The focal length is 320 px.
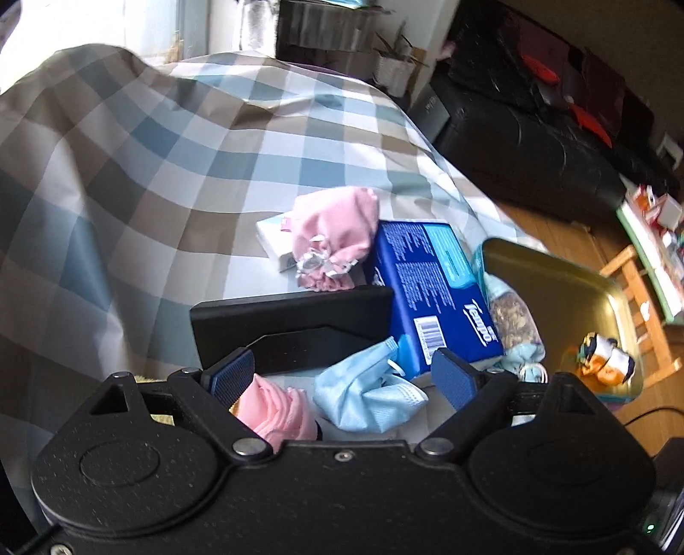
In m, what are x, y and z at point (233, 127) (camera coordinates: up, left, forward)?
(0.241, 0.179, 0.449)

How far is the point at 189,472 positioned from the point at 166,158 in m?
0.411

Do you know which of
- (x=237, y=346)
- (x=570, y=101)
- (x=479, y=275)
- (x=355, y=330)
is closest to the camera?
(x=237, y=346)

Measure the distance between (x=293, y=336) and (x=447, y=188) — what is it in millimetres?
353

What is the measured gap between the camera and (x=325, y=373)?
222 millimetres

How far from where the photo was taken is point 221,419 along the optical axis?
0.225 feet

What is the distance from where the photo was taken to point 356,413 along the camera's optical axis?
20.2cm

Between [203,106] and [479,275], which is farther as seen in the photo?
[203,106]

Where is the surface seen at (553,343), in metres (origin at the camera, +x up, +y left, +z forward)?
(-0.084, -0.268, 0.341)

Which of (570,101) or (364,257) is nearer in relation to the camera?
(364,257)

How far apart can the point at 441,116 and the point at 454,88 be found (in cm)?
13.8

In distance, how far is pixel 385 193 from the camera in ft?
1.354

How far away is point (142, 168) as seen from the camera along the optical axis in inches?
12.25

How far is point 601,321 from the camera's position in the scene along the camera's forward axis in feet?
1.245

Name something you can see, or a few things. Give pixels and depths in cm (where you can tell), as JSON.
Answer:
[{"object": "black flat stand", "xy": [295, 328], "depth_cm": 24.5}, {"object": "crumpled light blue face mask", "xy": [367, 394], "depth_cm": 20.6}, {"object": "rolled pink cloth", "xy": [273, 412]}, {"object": "pink pouch", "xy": [331, 232], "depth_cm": 27.4}, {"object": "black sofa", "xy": [534, 141], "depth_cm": 91.6}]

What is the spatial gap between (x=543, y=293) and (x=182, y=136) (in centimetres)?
55.7

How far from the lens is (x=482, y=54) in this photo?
92.1cm

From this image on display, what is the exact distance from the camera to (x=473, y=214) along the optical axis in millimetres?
445
